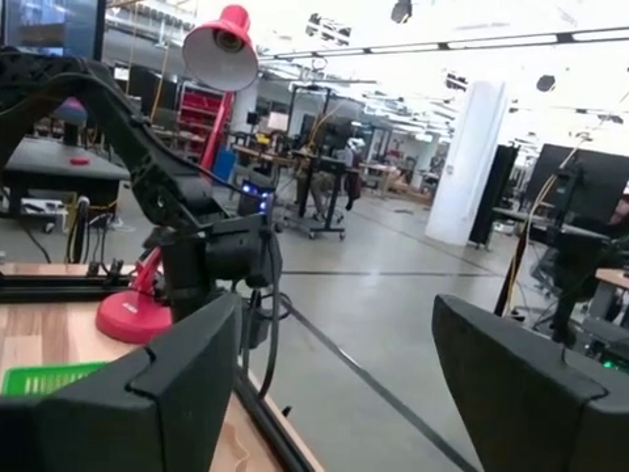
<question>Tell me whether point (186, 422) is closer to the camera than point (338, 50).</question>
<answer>yes</answer>
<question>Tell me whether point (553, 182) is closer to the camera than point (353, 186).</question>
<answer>yes</answer>
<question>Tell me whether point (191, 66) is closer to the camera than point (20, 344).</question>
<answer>no</answer>
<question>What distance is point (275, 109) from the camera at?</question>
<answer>Looking through the camera, point (275, 109) is about 18.7 feet away.</answer>
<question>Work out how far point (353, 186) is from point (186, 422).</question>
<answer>The straight-line distance between point (353, 186) and point (186, 422) is 18.7 feet.</answer>
